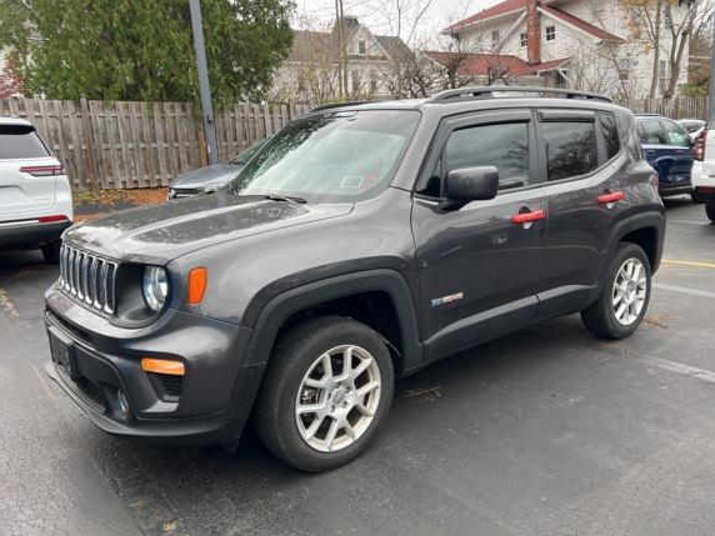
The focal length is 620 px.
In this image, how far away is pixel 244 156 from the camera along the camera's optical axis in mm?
10280

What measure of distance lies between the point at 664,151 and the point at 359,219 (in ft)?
33.5

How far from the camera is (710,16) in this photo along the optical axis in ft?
87.2

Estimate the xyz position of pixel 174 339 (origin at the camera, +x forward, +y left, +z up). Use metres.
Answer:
(2.56, 0.76, -0.30)

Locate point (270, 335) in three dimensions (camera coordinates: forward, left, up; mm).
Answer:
(2719, 383, -298)

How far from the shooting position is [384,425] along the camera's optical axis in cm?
351

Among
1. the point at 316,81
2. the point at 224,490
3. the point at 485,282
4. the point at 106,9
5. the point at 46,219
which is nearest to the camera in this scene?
the point at 224,490

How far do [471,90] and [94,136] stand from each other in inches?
423

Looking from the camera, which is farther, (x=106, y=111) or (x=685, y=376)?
(x=106, y=111)

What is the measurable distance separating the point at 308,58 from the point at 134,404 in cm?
1596

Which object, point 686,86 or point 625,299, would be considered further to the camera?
point 686,86

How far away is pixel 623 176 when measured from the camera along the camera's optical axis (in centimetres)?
459

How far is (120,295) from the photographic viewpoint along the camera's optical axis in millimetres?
2770

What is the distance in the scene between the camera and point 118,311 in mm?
2759

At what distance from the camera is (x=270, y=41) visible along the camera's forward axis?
14041 mm

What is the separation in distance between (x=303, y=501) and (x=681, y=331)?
370 centimetres

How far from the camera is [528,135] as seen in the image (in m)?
4.02

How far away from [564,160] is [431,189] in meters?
1.31

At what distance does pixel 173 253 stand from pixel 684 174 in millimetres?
11648

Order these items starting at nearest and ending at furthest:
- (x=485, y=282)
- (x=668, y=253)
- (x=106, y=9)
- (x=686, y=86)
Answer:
(x=485, y=282) < (x=668, y=253) < (x=106, y=9) < (x=686, y=86)

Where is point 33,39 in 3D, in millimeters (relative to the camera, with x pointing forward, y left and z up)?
(15636, 8156, 5748)

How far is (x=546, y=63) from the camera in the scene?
3424cm

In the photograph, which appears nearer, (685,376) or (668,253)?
(685,376)
